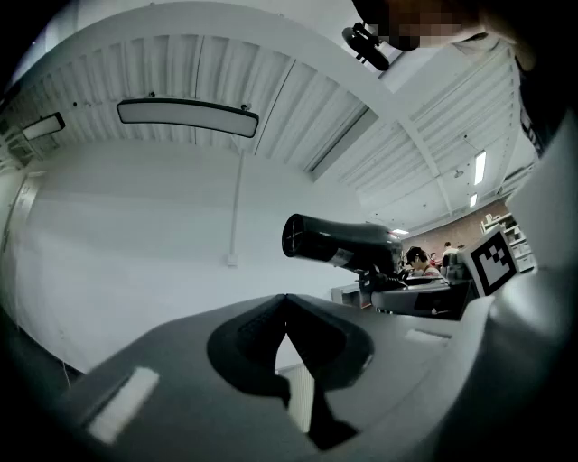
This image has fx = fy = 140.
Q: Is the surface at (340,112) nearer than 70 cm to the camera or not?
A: Nope
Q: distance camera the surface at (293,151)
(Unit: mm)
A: 1553 mm
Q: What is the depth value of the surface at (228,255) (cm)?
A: 102.7 cm
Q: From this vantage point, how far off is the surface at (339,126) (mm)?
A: 1261 mm
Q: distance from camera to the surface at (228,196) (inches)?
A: 47.3 in
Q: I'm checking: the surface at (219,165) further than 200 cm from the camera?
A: Nope
